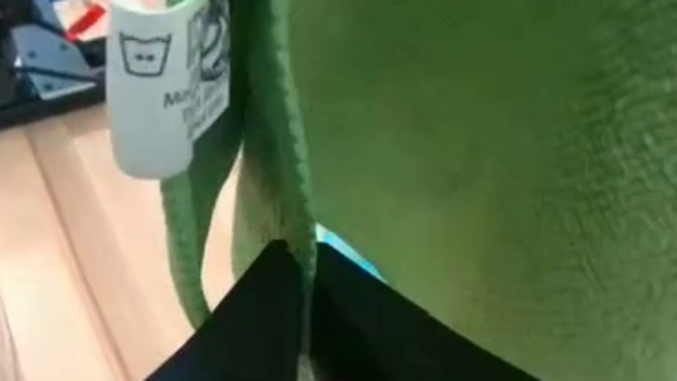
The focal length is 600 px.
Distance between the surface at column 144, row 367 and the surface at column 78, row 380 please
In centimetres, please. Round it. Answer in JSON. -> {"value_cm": 4}
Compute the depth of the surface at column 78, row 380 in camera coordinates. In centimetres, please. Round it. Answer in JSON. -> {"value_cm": 35}
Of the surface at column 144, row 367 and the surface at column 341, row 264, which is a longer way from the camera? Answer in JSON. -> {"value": "surface at column 144, row 367"}
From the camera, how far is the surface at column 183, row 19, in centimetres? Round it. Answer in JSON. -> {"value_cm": 8}
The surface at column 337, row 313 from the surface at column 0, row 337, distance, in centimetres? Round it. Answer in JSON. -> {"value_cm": 36}
